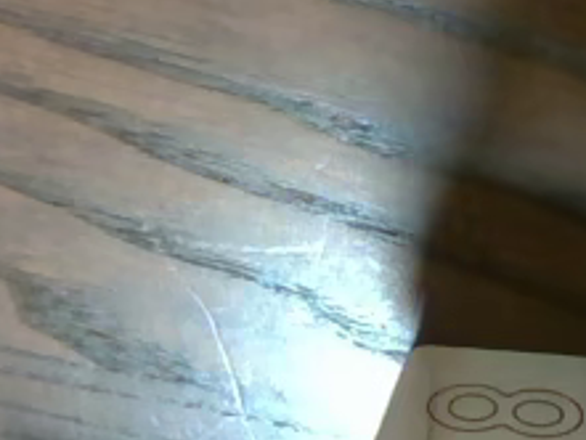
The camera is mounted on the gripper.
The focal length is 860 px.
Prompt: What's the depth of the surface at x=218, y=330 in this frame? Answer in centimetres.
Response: 12.9 centimetres.

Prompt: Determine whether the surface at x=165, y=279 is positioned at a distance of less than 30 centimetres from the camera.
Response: Yes.

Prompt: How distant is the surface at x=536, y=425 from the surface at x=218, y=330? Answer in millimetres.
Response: 50 millimetres.

